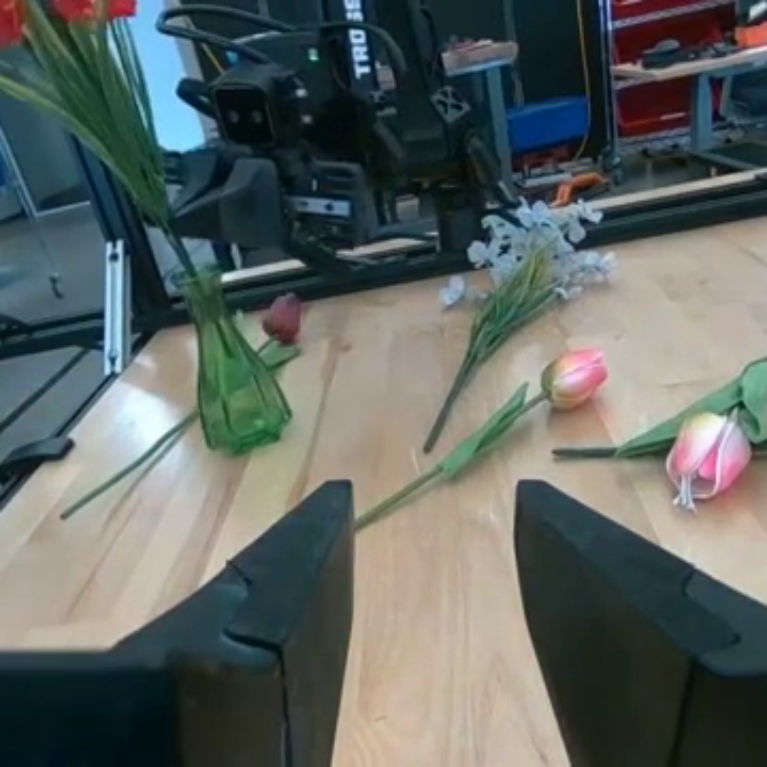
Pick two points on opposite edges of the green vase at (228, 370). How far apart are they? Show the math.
True span ≈ 12.4 cm
Edge pixels: (196, 278), (255, 445)
Span in pixels = √((255 − 196)² + (445 − 278)²) = 177 px
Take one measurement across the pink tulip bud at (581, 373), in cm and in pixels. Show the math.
True span ≈ 4.4 cm
Edge pixels: (546, 395), (604, 360)
Span in pixels = √((604 − 546)² + (395 − 360)²) = 68 px
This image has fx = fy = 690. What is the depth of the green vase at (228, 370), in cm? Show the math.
Distance from the camera = focal length × true span / span in pixels = 690 × 12.4 / 177 = 48.3 cm
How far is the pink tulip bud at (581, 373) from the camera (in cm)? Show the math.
Distance from the camera = focal length × true span / span in pixels = 690 × 4.4 / 68 = 44.6 cm
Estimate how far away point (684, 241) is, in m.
0.677
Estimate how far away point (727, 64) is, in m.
2.665
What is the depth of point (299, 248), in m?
0.474
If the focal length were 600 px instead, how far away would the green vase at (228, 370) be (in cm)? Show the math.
Distance from the camera = focal length × true span / span in pixels = 600 × 12.4 / 177 = 42.0 cm
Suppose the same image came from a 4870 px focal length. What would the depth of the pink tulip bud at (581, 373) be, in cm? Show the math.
Distance from the camera = focal length × true span / span in pixels = 4870 × 4.4 / 68 = 315.1 cm
